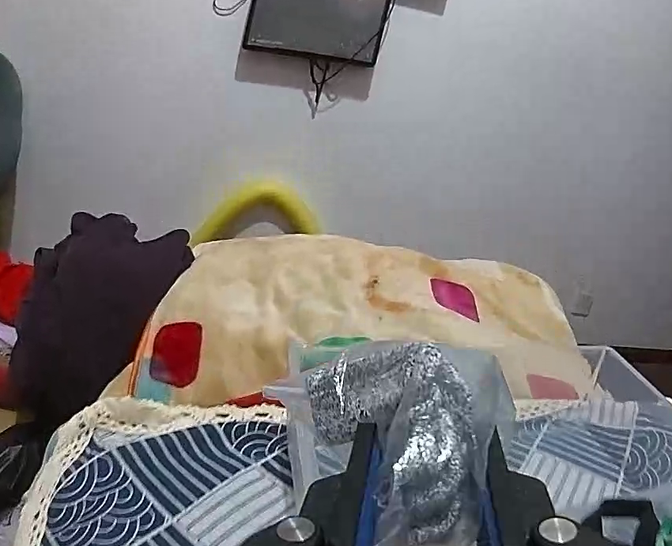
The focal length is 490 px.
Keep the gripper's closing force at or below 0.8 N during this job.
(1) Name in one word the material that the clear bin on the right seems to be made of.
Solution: Plastic
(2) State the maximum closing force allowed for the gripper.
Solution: The maximum closing force allowed is 0.8 N.
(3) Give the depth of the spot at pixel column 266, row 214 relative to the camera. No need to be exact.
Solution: about 1.5 meters
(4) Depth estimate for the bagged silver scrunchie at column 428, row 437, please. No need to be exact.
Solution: about 0.1 meters
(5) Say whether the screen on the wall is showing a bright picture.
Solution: No, it is dark.
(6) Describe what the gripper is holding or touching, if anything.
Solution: The gripper is holding a shiny silver item in a clear bag.
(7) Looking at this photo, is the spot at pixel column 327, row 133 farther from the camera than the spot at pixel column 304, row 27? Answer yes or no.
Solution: yes
